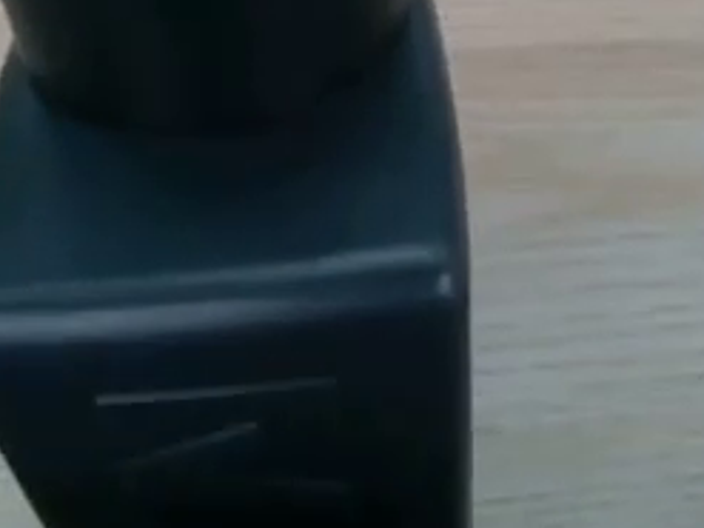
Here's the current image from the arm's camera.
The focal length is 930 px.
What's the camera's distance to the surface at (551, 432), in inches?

6.6 inches

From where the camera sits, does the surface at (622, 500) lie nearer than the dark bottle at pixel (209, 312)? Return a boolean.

false

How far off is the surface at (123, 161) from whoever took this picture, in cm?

6.5 centimeters

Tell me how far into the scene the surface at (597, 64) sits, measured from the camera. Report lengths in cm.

23.9 centimeters

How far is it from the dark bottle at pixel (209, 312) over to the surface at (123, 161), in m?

0.016 meters

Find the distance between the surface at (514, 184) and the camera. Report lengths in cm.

21.1 centimeters

